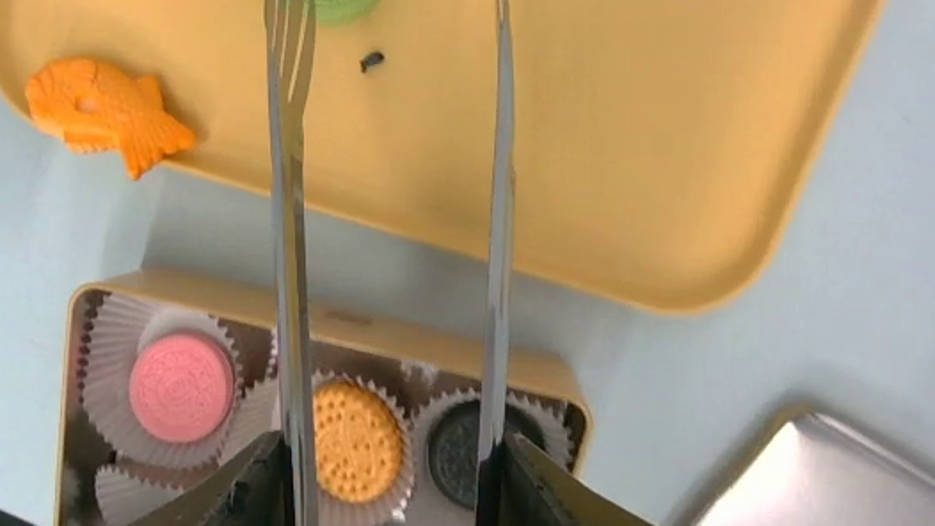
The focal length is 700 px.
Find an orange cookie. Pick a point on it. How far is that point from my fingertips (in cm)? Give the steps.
Where the fingertips would meet: pixel (391, 442), depth ≈ 14.9 cm
Orange cookie: pixel (359, 443), depth ≈ 27.1 cm
Ahead = object depth − fingertip depth = 27.1 − 14.9 = 12.2 cm
Right of the fingertips ≈ -1.3 cm
Down from the fingertips ≈ 1.4 cm
Total distance = √(ahead² + right² + down²) = √(12.2² + (-1.3)² + 1.4²) = 12.3 cm
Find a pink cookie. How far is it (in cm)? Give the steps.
Pixel: (182, 381)
Opposite edges: (182, 334), (182, 441)
Apparent span = 441 − 334 = 107 px
True span ≈ 4.3 cm
Distance = focal length × true span / apparent span = 700 × 4.3 / 107 = 28.1 cm
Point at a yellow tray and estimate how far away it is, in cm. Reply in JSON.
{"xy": [683, 57], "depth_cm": 24.2}
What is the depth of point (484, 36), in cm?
25.0
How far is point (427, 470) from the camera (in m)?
0.278
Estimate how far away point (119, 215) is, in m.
0.288
